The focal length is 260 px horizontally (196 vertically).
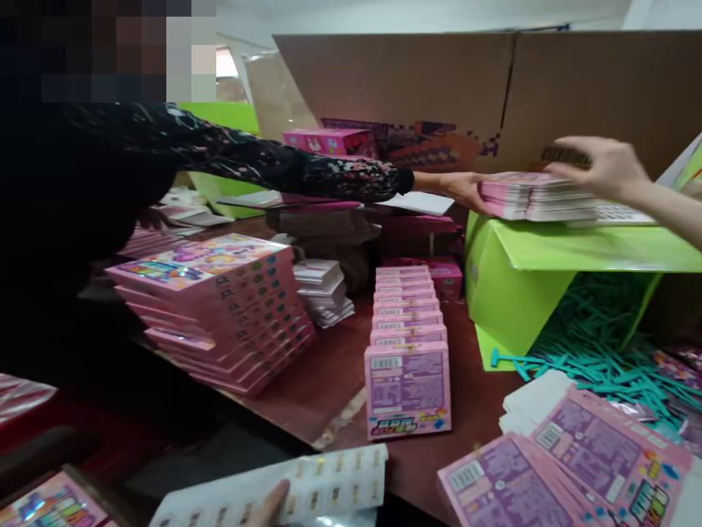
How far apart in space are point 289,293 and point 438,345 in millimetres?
327

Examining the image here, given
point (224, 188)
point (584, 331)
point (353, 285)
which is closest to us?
point (584, 331)

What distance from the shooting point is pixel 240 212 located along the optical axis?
171.5cm

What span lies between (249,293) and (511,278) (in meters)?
0.47

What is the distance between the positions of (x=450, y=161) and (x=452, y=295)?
1.771 ft

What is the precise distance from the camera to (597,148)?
0.23 meters

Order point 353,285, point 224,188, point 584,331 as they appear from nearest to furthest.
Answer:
1. point 584,331
2. point 353,285
3. point 224,188

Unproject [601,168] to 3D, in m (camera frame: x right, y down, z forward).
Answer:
(0.278, -0.145, 0.224)

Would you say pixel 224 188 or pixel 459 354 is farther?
pixel 224 188

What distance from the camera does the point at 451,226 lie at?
31.16 inches

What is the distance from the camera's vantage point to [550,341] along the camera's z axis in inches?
20.14

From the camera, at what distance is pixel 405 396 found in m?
0.43

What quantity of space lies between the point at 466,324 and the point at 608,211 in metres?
0.48

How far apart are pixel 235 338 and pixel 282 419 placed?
8.21 inches

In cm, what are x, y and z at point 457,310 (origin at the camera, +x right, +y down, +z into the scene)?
(29.4, 17.8, 70.0)

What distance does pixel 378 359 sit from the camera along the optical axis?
43.1 centimetres

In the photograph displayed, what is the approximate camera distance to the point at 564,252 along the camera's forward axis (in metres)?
0.33

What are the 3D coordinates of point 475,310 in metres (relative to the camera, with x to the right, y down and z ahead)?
(0.298, 0.156, 0.596)

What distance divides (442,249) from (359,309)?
34.2 cm

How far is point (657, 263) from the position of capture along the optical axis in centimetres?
28.1

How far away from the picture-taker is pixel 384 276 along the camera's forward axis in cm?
63.9
